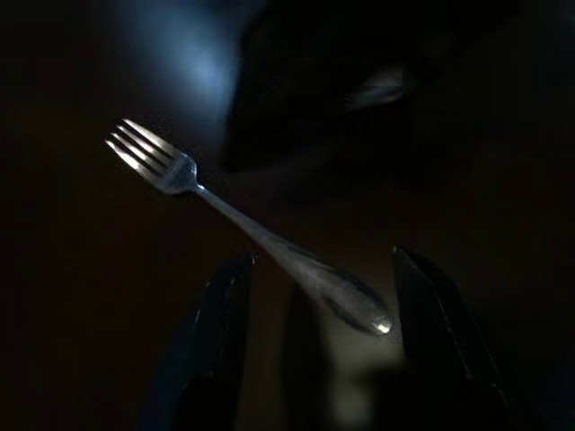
1. Would you say the surface at <348, 389> lies more than 20 cm from where the camera is? (Y/N)
N
2. Find which of the surface at <166, 196> and the surface at <328, 273> lies farther from the camera.
surface at <166, 196>
3. Of the surface at <321, 340> and the surface at <112, 187>, which lies nearer to the camera?
surface at <321, 340>
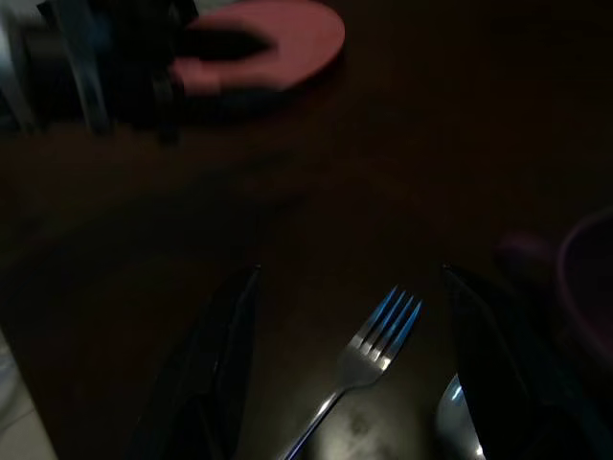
4. Would you say the surface at <75, 376> lies more than 50 cm from where the camera is? (Y/N)
N
5. Find which of the surface at <247, 287> and the surface at <27, 34> lies farther from the camera.
surface at <27, 34>
6. Of the surface at <292, 307> and the surface at <454, 139>, which lies nearer to the camera?
surface at <292, 307>
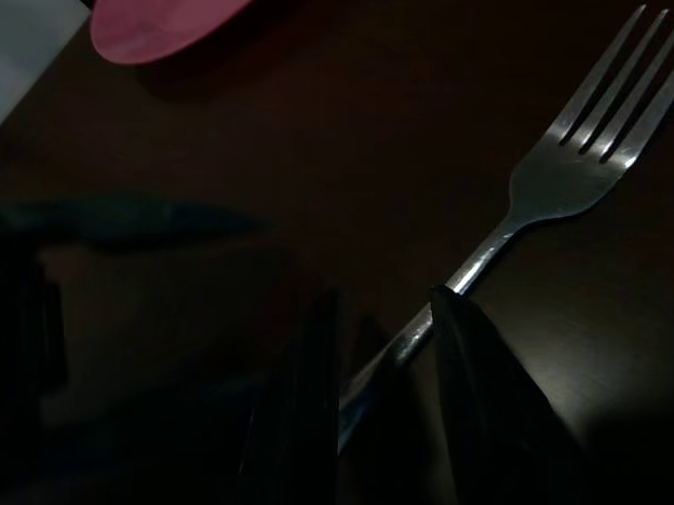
7. Would you say the surface at <426, 465> lies more than 20 cm from where the camera is? (Y/N)
N
8. Find which of the surface at <525, 158> and the surface at <422, 42> lies farther from the camera.
surface at <422, 42>
9. Of the surface at <422, 131> and the surface at <96, 22>, which lies nearer to the camera?
surface at <422, 131>
